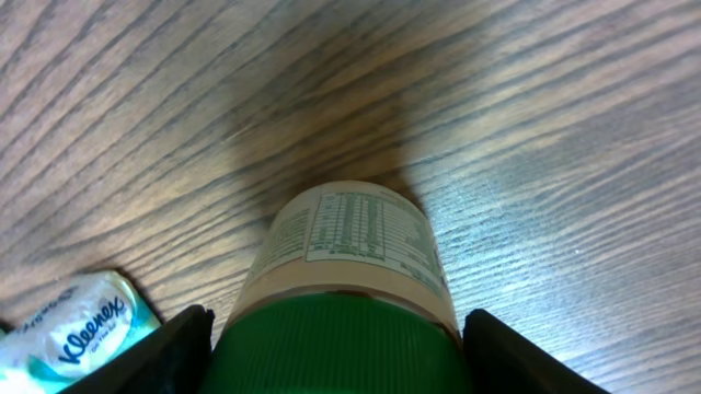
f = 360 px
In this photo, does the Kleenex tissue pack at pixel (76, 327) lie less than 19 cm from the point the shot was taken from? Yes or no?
Yes.

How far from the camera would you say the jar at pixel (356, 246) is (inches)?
3.6 in.

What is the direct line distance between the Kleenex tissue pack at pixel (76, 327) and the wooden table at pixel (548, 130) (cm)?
18.8 cm.

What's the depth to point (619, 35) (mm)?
106 mm.

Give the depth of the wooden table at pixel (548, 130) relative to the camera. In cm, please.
12.0 cm.

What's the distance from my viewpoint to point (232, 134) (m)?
0.128 m.

